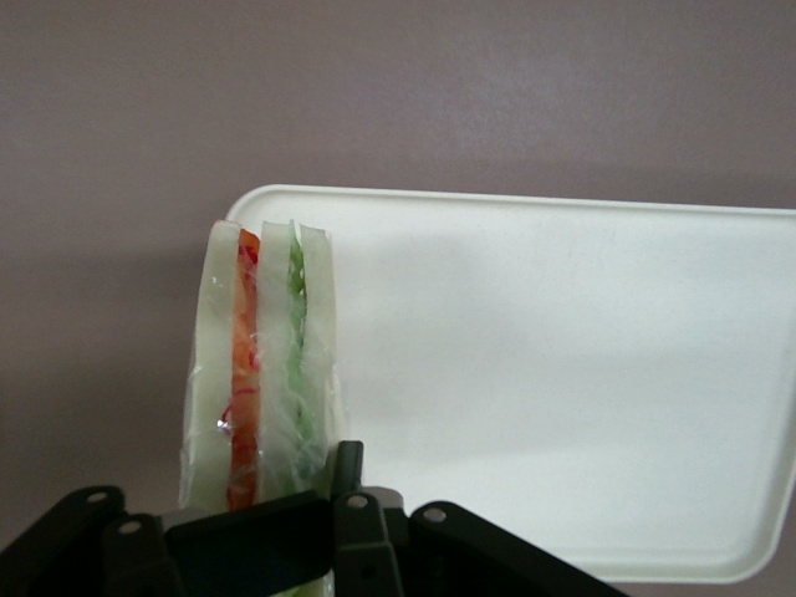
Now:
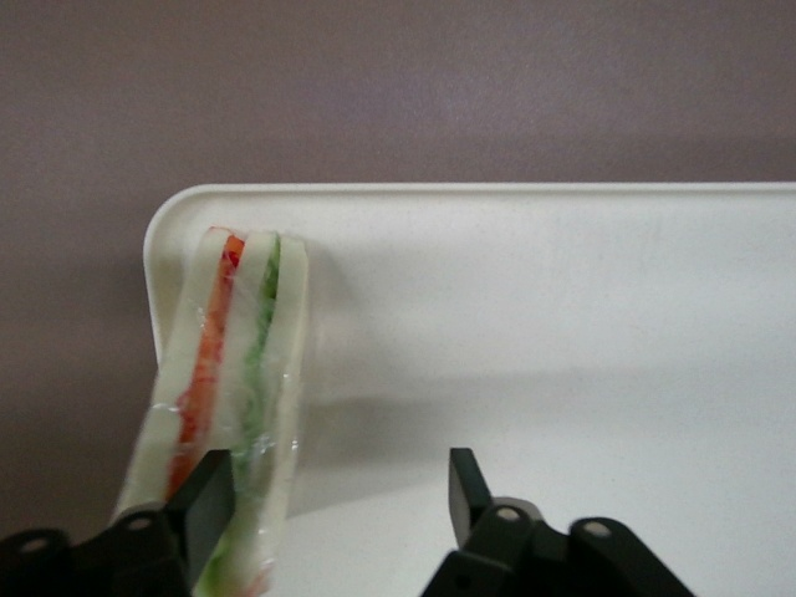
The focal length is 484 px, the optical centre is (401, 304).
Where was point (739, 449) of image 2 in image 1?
[668, 406]
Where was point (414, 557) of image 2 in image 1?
[416, 486]
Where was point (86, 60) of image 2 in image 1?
[186, 85]
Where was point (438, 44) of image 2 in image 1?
[456, 88]
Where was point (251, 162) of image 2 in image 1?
[308, 169]
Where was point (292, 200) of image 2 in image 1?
[339, 200]
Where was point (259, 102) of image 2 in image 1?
[317, 124]
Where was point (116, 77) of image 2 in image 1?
[208, 99]
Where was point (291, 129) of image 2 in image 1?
[341, 146]
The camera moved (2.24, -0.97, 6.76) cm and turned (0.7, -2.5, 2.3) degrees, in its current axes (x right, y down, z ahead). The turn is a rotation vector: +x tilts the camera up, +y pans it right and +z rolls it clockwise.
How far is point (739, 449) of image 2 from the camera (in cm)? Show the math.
In image 1: (668, 406)
Lens distortion: small
Without the rotation = (668, 406) rotated by (-0.7, 2.5, -2.3) degrees = (701, 403)
Shift in y = 403 − 449 = -46 px
Pixels from centre = 403 − 304 = 99 px
Depth = (focal length × move down − pixels from centre × move ahead) ÷ shift = (484 × (-0.97) − 99 × 6.76) ÷ (-46) = (-469.48 − 669.24) ÷ (-46) = -1138.72 ÷ (-46) = 24.8 cm
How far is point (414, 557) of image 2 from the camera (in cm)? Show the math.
In image 1: (416, 486)
Lens distortion: small
Without the rotation = (416, 486) rotated by (-0.7, 2.5, -2.3) degrees = (445, 492)
Shift in y = 492 − 557 = -65 px
Pixels from centre = 492 − 304 = 188 px
Depth = (focal length × move down − pixels from centre × move ahead) ÷ shift = (484 × (-0.97) − 188 × 6.76) ÷ (-65) = (-469.48 − 1270.88) ÷ (-65) = -1740.36 ÷ (-65) = 26.8 cm
